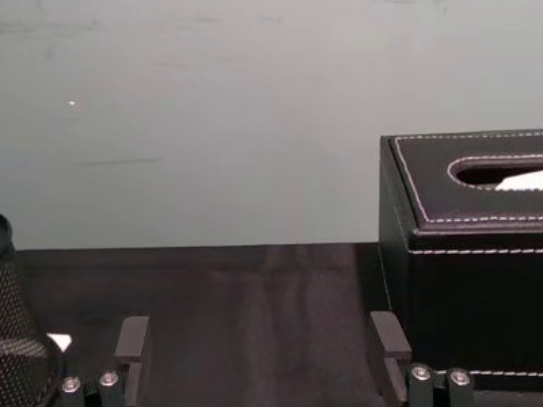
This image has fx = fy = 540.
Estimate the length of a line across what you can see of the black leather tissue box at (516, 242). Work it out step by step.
True size ≈ 15.2 cm
Edges: (516, 130), (516, 388)
Size in pixels = 388 - 130 = 258 px
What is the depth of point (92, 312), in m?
0.363
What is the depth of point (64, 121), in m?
0.727
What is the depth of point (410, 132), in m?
0.686
